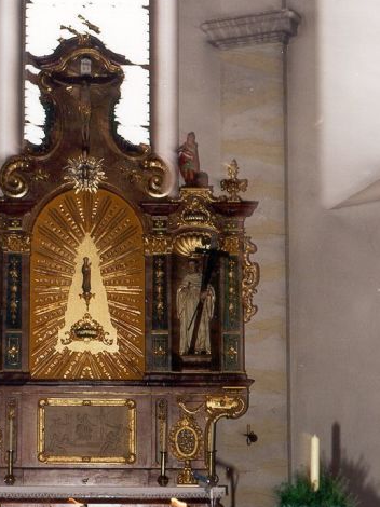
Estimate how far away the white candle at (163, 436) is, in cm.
1046.9
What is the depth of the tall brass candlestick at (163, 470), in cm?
1036.7
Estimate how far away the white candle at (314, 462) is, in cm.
638.7
